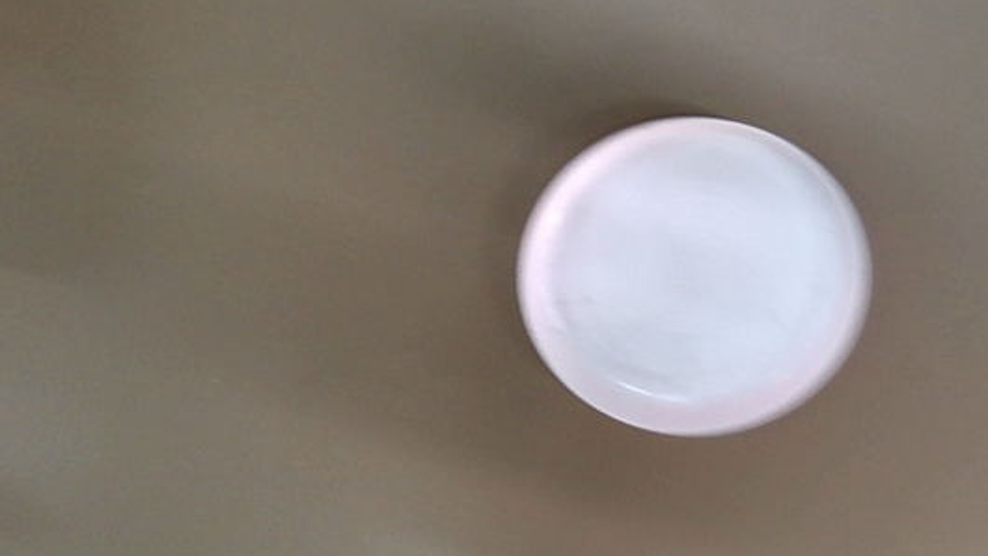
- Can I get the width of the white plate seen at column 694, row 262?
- Measured across, the white plate seen at column 694, row 262 comes to 18.8 cm.
